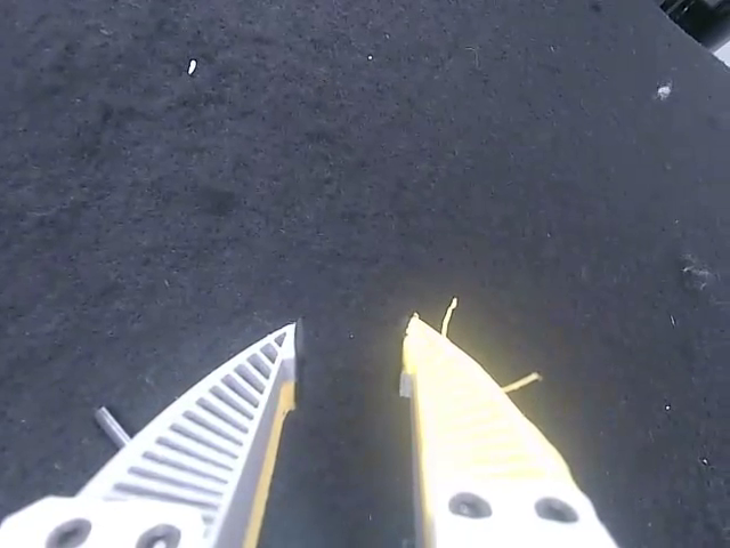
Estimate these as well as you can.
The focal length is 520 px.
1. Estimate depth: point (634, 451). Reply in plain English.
Seen from the camera, point (634, 451) lies at a depth of 206mm.
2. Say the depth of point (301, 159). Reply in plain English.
From the lens, point (301, 159) is about 204mm away.
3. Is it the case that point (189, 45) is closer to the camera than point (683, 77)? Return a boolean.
true
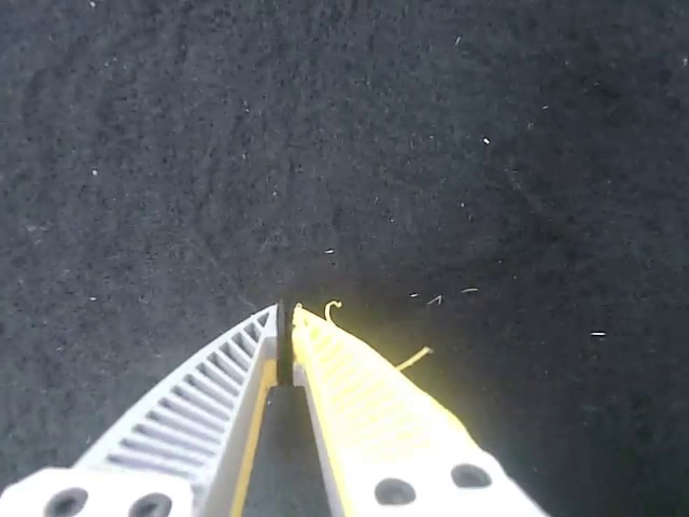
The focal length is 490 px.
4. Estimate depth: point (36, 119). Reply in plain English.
Seen from the camera, point (36, 119) lies at a depth of 135mm.
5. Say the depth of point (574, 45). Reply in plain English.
From the lens, point (574, 45) is about 135mm away.
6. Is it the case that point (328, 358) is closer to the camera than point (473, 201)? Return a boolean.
true
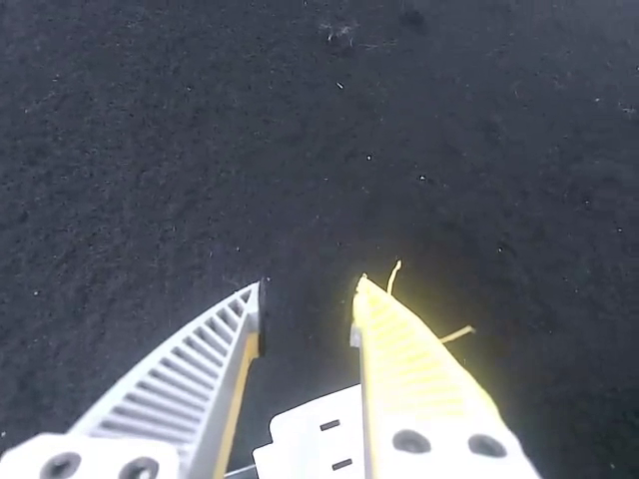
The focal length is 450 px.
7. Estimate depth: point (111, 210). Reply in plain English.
Seen from the camera, point (111, 210) lies at a depth of 183mm.
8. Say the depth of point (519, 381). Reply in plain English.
From the lens, point (519, 381) is about 178mm away.
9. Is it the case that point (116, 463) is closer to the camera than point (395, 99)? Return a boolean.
true
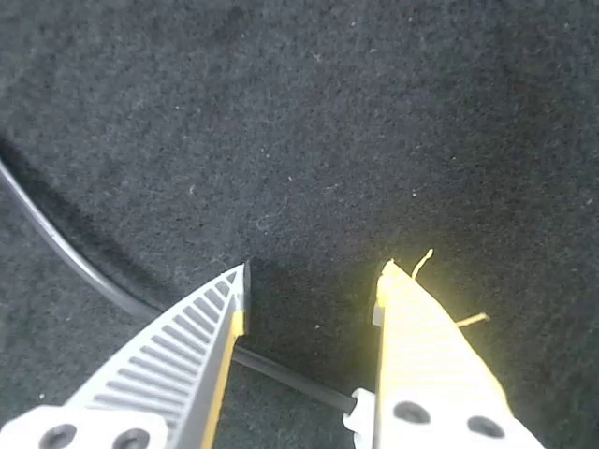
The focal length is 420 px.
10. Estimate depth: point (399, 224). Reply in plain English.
Seen from the camera, point (399, 224) lies at a depth of 132mm.
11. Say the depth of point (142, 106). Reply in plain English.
From the lens, point (142, 106) is about 125mm away.
